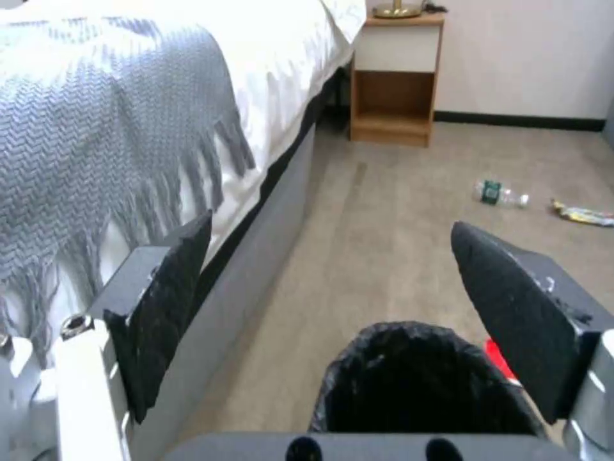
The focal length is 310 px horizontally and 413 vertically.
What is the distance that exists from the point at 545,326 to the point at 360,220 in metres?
1.065

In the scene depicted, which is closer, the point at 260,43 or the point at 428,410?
the point at 428,410

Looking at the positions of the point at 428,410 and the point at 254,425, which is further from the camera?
the point at 254,425

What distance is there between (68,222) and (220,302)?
394 millimetres

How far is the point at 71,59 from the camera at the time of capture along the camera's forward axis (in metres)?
0.338

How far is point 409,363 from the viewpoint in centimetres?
45.0

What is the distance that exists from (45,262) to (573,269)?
1.199 meters

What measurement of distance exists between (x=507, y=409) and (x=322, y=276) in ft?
1.982

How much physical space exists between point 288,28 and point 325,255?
50.8cm

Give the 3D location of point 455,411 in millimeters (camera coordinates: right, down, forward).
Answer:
(210, 192, 439)

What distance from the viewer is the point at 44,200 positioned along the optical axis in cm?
27.6

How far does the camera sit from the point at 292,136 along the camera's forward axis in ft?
2.722

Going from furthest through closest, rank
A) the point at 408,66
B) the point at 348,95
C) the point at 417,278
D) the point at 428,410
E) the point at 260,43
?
the point at 348,95
the point at 408,66
the point at 417,278
the point at 260,43
the point at 428,410

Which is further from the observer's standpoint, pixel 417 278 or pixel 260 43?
pixel 417 278

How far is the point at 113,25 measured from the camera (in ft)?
1.566

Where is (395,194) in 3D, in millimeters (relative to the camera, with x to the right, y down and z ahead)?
(358, -106, 1253)

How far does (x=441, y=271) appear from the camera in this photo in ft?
3.068

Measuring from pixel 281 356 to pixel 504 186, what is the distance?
1061 millimetres

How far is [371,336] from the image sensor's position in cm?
43.8

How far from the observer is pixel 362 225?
1.116 metres

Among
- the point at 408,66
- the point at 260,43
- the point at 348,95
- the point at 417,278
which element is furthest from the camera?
the point at 348,95

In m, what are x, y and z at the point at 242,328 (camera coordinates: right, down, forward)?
(-0.164, 0.193, 0.813)

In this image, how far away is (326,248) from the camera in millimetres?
1037
